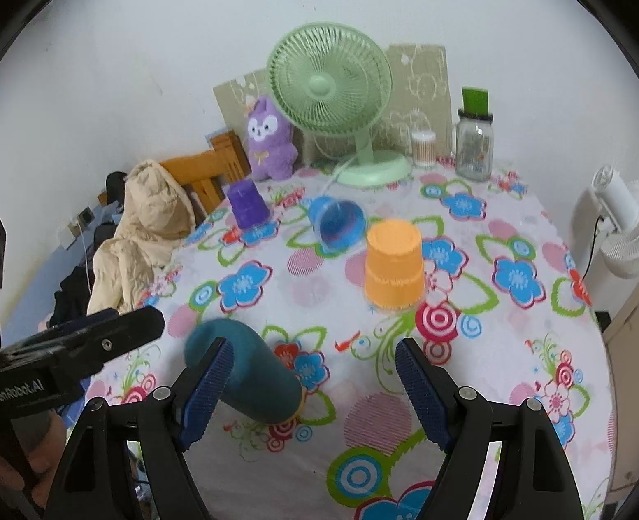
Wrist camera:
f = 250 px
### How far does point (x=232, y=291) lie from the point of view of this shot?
34.3cm

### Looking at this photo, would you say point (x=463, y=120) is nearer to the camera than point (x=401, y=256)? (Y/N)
N

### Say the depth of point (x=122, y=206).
82.2cm

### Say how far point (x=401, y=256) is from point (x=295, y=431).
18.3cm

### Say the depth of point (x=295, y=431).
18.9cm

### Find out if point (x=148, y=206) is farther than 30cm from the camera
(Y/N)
Y

